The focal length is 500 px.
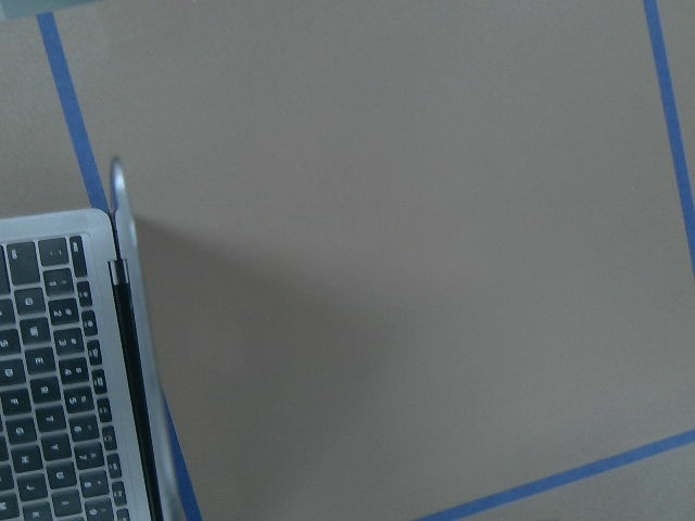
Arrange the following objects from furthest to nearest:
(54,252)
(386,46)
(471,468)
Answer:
(471,468) > (386,46) > (54,252)

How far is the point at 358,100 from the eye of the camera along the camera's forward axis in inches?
13.54

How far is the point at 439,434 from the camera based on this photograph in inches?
14.48

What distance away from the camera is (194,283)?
34.2 centimetres

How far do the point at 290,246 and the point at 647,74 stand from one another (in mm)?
287

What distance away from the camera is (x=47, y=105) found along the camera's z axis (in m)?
0.32

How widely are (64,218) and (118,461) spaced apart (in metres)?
0.16

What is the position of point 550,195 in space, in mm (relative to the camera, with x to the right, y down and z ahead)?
(146, -48, 363)

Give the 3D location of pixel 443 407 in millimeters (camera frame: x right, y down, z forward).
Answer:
(70, 106, 367)

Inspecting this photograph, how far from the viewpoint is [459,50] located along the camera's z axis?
348 millimetres

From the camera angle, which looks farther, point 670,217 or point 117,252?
point 670,217

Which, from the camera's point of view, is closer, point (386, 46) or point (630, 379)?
point (386, 46)

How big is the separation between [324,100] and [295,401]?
8.23 inches

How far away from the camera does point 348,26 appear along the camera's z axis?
0.34 m

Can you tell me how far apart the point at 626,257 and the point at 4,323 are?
427 millimetres

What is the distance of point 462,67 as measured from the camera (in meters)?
0.35

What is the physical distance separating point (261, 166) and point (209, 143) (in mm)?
37

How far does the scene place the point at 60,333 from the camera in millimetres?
319

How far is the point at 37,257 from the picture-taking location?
1.037 ft

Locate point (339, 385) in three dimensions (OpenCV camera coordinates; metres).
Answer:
(-0.006, 0.088, 0.357)

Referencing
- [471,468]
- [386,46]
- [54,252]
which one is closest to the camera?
[54,252]

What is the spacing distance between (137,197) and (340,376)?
0.604 feet

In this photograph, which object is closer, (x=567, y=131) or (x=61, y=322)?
(x=61, y=322)
